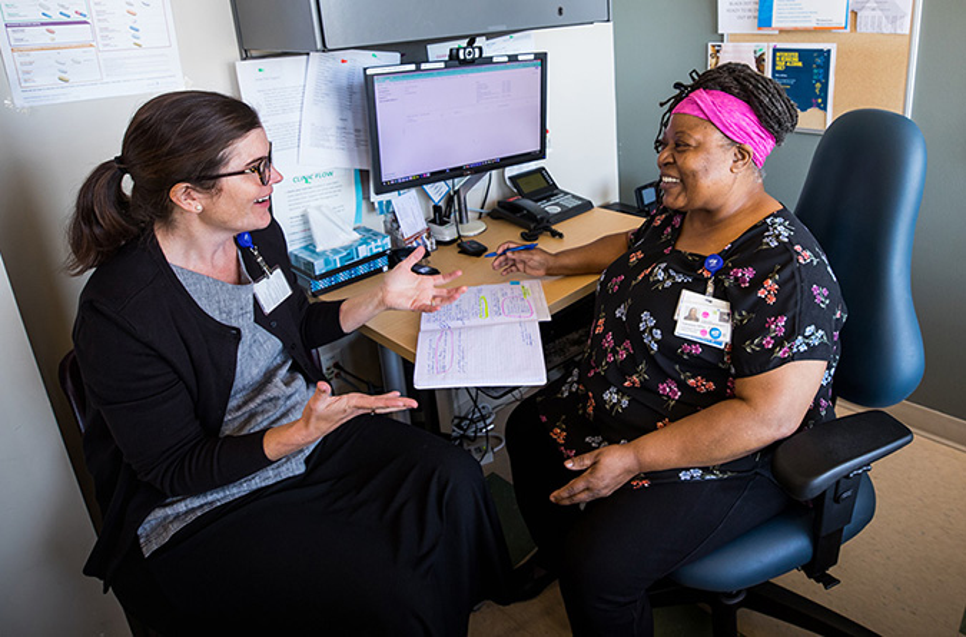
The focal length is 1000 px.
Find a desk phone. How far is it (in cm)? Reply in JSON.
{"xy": [538, 201], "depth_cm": 261.9}
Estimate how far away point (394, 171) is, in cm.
224.0
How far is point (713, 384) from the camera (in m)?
1.75
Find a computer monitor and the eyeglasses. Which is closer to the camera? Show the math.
Computer monitor: at (454, 119), depth ≈ 229.3 cm
Eyeglasses: at (254, 169), depth ≈ 175.2 cm
Compare the depths: 175.2 < 229.3
Closer: eyeglasses
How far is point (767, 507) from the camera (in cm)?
174.0
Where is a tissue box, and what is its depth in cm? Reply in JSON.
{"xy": [339, 254], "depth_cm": 222.2}
